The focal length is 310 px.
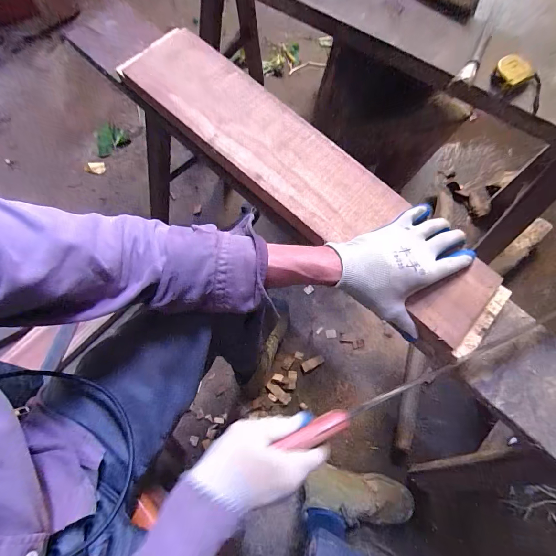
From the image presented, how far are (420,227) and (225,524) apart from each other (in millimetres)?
375

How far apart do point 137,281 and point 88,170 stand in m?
0.939

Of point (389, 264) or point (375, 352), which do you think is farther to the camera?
point (375, 352)

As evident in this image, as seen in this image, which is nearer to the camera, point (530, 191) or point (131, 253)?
point (131, 253)

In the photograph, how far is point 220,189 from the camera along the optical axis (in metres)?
1.005

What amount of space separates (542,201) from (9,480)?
0.906 meters

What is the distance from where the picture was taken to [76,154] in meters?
1.053

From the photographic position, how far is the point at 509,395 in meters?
0.382

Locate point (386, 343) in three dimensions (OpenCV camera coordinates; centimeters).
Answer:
(30.5, 18.4, 86.2)

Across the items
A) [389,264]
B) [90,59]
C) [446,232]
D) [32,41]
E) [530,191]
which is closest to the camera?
[389,264]

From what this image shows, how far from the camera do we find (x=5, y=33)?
1172 millimetres

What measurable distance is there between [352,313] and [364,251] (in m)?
0.542

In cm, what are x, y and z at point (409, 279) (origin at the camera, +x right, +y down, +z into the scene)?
(15.1, 0.1, 35.3)

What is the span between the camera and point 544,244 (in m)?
1.000

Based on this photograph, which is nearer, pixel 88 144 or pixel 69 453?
pixel 69 453

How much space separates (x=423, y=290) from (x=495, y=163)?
3.204ft

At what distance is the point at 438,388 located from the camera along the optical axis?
0.818 meters

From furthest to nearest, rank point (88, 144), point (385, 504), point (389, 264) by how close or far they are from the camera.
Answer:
point (88, 144), point (385, 504), point (389, 264)

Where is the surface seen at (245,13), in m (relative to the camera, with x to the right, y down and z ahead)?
(-0.083, -0.672, 0.781)

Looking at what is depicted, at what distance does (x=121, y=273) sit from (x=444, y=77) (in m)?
0.626

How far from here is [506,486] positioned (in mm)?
757

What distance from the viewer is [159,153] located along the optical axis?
2.321 ft

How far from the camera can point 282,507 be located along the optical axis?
74.6 cm
